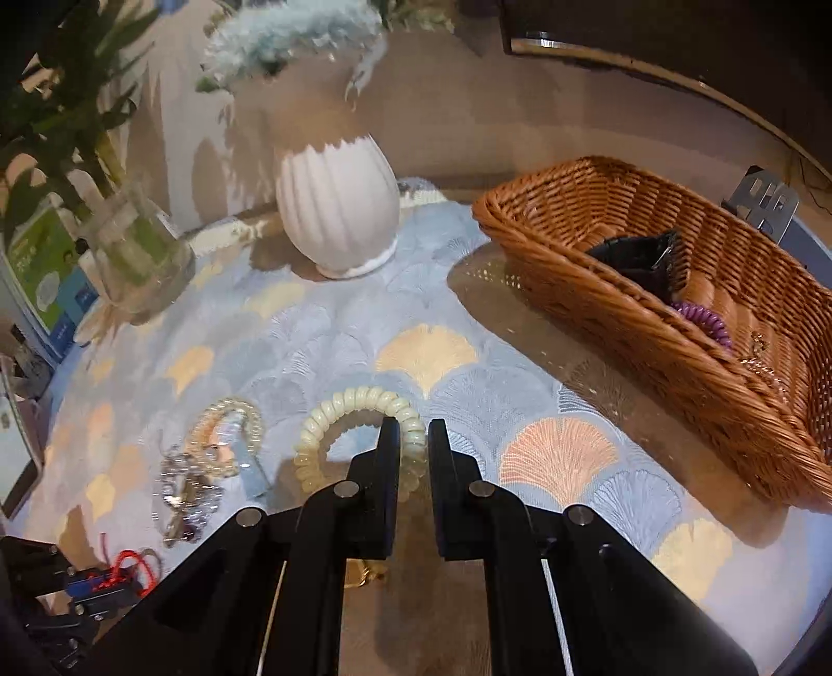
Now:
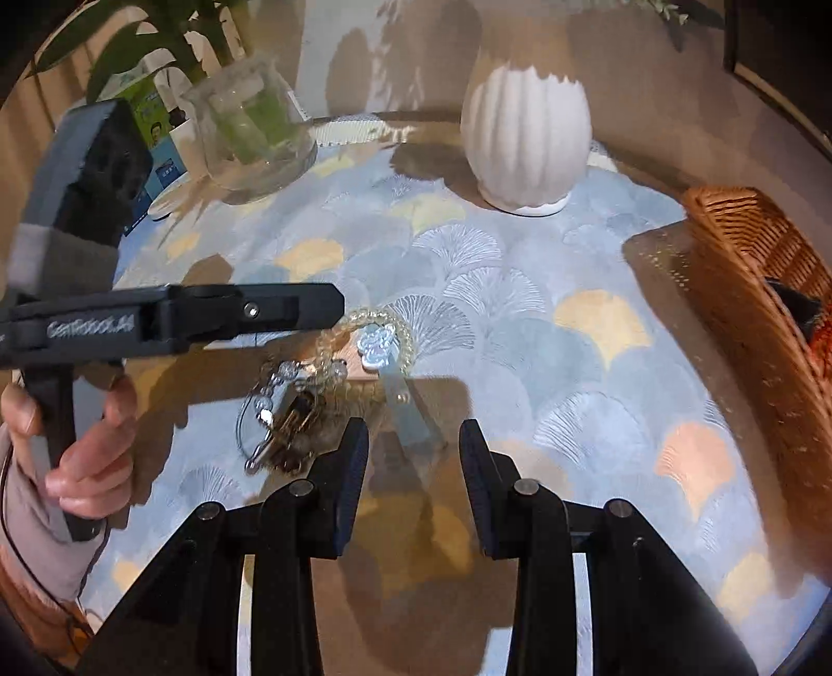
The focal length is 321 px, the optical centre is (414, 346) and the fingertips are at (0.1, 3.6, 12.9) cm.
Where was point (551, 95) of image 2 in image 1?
[331, 164]
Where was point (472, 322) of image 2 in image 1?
[305, 390]
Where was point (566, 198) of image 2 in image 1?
[391, 247]
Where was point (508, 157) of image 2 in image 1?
[314, 233]
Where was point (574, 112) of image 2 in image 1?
[361, 170]
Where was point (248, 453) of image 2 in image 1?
[163, 531]
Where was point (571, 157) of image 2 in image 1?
[372, 212]
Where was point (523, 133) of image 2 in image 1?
[318, 208]
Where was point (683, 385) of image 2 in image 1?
[526, 385]
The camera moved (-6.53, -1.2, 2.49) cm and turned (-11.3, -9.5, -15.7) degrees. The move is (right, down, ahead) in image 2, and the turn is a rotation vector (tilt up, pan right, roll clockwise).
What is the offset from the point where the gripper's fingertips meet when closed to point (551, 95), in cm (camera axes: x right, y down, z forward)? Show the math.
Match in image 1: (331, 164)
Lens distortion: too large to triangulate
Depth ~ 12.8 cm
Right of the camera ~ 7.8 cm
Down from the camera ~ -14.3 cm
Offset = (right, down, depth) - fingertips = (7.8, -14.3, 12.8) - (0.1, 3.6, 12.9) = (7.7, -17.9, -0.1) cm
Between the fingers? no
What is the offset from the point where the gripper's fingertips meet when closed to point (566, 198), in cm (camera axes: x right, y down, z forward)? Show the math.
Match in image 1: (391, 247)
Lens distortion: too large to triangulate
Depth ~ 20.5 cm
Right of the camera ~ 11.5 cm
Down from the camera ~ -11.2 cm
Offset = (right, down, depth) - fingertips = (11.5, -11.2, 20.5) - (0.1, 3.6, 12.9) = (11.4, -14.8, 7.6) cm
Between the fingers? no
